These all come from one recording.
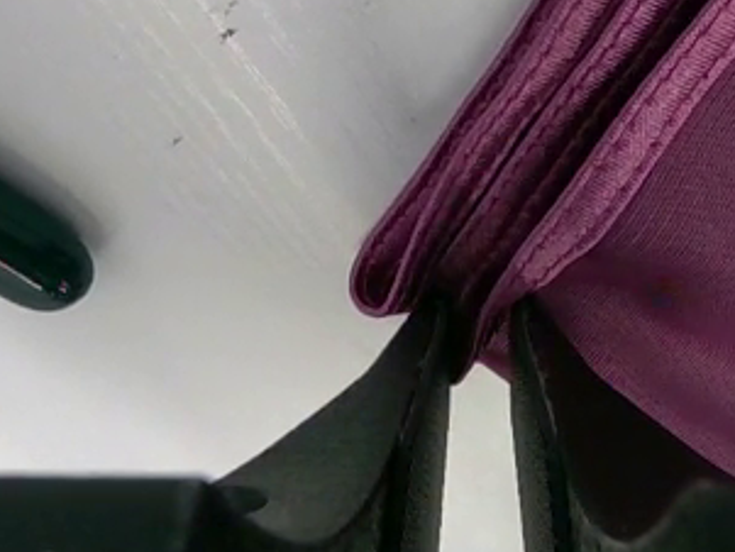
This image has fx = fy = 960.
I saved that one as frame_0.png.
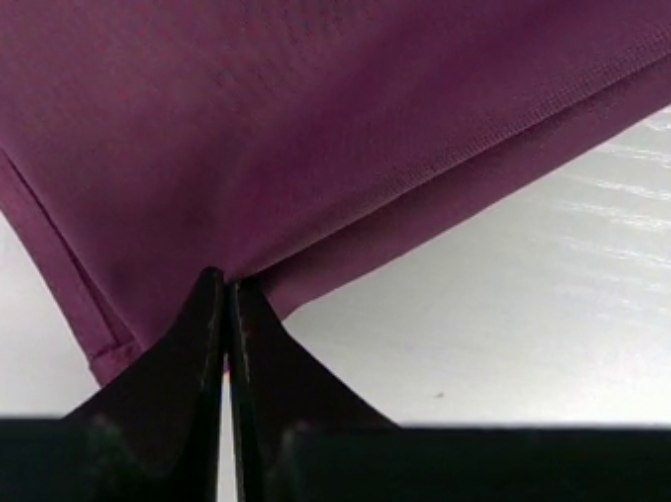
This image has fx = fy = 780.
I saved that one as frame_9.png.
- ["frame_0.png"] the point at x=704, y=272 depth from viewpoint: 13.7 centimetres
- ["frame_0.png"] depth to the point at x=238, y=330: 16.8 centimetres
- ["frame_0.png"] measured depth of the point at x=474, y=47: 12.0 centimetres
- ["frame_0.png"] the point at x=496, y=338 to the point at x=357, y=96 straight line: 4.7 centimetres
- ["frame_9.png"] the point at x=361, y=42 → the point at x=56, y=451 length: 11.9 centimetres
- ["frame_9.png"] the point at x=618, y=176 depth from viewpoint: 14.6 centimetres
